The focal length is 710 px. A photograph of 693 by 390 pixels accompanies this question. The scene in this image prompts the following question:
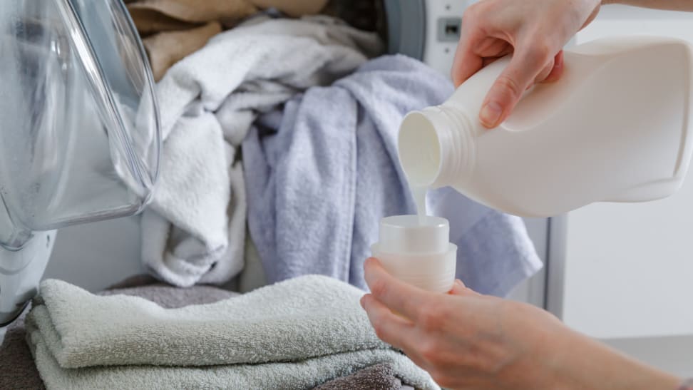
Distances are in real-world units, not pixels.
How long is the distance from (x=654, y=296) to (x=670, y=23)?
435mm

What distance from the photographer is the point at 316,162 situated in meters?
1.00

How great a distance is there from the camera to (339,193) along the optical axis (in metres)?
0.97

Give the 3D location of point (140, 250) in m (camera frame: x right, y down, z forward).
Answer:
(-0.28, 0.07, 0.96)

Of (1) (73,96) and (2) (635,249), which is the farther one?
(2) (635,249)

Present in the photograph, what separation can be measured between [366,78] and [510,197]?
0.51 meters

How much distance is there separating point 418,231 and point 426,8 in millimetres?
711

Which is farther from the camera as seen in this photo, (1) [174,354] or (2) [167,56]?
(2) [167,56]

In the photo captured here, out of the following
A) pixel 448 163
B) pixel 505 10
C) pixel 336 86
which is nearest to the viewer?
pixel 448 163

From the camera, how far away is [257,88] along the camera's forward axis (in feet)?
3.59

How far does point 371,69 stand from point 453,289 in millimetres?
643

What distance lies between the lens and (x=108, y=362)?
56cm

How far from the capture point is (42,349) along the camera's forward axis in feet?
2.03

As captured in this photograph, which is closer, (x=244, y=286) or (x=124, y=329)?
(x=124, y=329)

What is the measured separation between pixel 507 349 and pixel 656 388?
0.09 metres

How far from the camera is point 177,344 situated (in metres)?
0.57

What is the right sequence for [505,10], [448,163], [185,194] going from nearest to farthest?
[448,163]
[505,10]
[185,194]

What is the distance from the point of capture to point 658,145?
0.69 metres

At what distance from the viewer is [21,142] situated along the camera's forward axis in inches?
23.6

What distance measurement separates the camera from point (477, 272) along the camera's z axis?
107 centimetres

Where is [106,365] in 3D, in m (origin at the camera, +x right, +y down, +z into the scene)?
(-0.19, 0.14, 0.57)

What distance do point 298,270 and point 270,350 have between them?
36 cm

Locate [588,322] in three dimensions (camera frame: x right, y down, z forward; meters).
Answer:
(0.39, 0.21, 1.16)
